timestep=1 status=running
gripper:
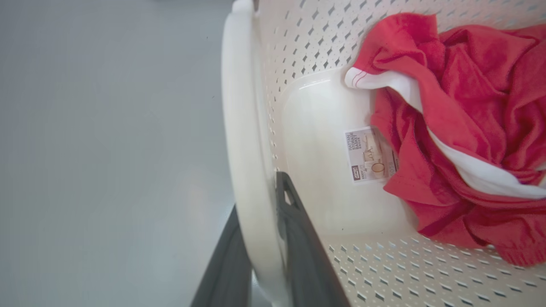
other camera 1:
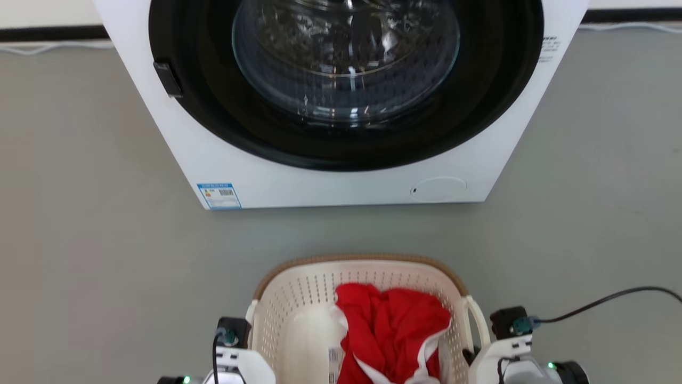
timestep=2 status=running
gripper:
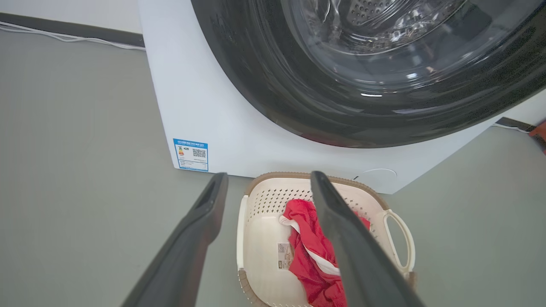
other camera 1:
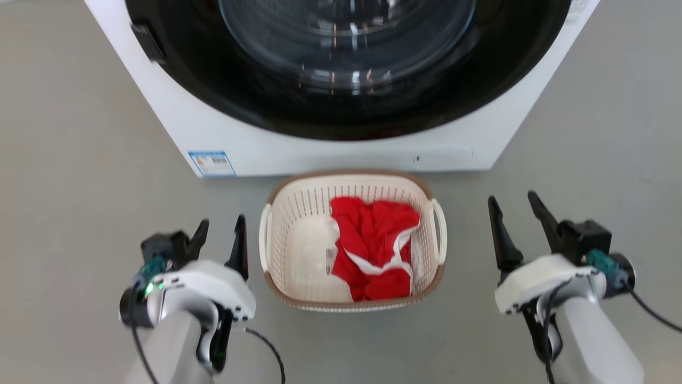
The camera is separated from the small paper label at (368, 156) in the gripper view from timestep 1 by two hundred twenty millimetres.
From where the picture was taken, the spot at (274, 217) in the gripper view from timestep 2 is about five hundred thirteen millimetres away.
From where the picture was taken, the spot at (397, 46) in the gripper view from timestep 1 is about one hundred seventy-three millimetres away.
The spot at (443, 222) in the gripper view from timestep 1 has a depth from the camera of one hundred eighty-eight millimetres.
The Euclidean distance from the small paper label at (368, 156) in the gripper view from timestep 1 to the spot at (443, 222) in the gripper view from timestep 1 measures eighty-nine millimetres.
